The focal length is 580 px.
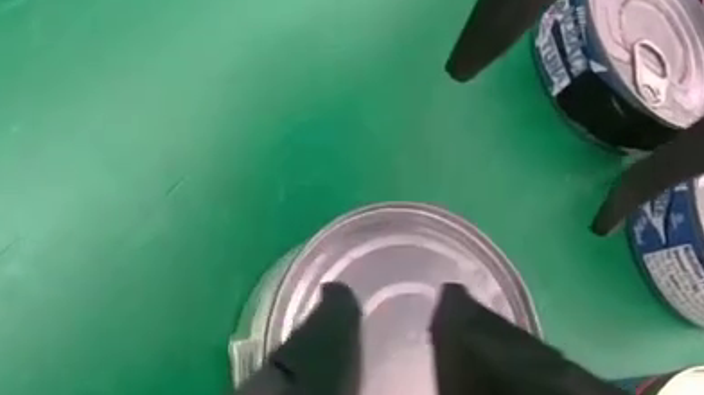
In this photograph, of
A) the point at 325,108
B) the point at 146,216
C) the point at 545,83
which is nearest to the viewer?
the point at 146,216

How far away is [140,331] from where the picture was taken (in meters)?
0.153

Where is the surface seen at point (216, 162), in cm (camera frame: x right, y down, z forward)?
(-4.2, -1.1, 17.8)

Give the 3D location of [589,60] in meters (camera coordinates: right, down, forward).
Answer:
(0.095, -0.055, 0.236)

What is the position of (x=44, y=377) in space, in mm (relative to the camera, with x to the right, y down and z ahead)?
(-76, 45, 140)

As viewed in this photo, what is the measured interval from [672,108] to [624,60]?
0.029 m

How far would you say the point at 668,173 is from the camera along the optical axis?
0.132 meters

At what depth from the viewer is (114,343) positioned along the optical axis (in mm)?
149

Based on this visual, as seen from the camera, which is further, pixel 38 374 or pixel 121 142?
pixel 121 142

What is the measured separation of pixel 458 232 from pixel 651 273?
0.131 m

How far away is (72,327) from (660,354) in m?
0.229

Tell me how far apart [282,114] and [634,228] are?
0.534 feet

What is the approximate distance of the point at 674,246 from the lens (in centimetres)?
23.7

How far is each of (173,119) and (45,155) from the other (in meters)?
0.037

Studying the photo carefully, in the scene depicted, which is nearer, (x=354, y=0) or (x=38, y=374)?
(x=38, y=374)

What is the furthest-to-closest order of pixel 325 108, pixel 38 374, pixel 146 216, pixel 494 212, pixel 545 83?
pixel 545 83, pixel 494 212, pixel 325 108, pixel 146 216, pixel 38 374

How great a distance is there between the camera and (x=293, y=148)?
192 millimetres

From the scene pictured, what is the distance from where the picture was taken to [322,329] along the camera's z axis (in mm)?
83

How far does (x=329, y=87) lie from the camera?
0.675 feet

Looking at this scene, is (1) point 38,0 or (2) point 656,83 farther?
(2) point 656,83

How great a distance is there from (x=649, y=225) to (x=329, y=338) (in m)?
0.211

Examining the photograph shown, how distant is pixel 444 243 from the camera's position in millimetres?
161

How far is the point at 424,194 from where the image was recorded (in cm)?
21.2
